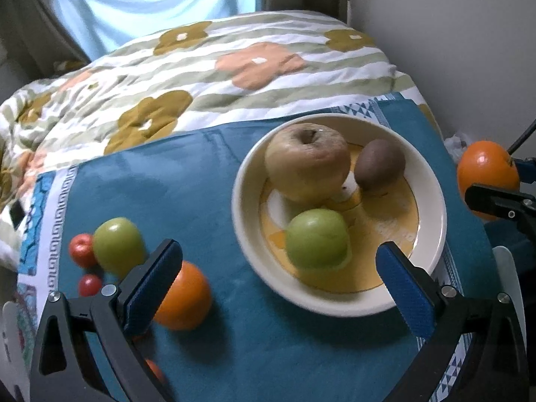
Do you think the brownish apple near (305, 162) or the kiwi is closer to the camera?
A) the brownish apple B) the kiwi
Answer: A
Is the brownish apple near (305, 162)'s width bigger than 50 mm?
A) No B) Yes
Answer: B
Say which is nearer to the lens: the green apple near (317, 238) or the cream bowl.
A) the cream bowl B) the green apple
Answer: B
